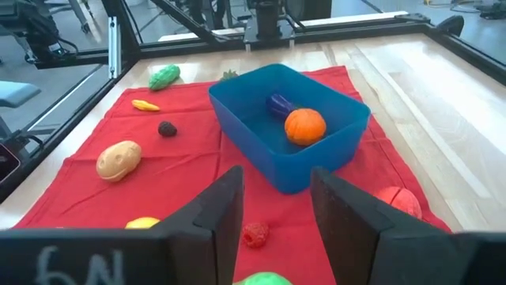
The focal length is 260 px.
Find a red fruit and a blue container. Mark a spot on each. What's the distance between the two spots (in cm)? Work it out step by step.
Red fruit: pixel (255, 229), depth: about 24.1 cm
Blue container: pixel (285, 161), depth: about 24.7 cm
Difference in the image plane: about 7.0 cm
Depth difference = 24.7 - 24.1 = 0.6 cm
Distance = sqrt(difference in the image plane^2 + depth difference^2) = sqrt(7.0^2 + 0.6^2) = 7.0 cm
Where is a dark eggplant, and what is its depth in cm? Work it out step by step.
Position in the image: (280, 106)
Edge pixels: (271, 113), (285, 99)
Apparent span = sqrt((285 - 271)^2 + (113 - 99)^2) = 20 px
Physical span: about 3.0 cm
Distance = focal length * physical span / apparent span = 260 * 3.0 / 20 = 39.0 cm
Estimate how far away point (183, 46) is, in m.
0.674
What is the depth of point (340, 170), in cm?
30.3
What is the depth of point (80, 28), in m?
3.575
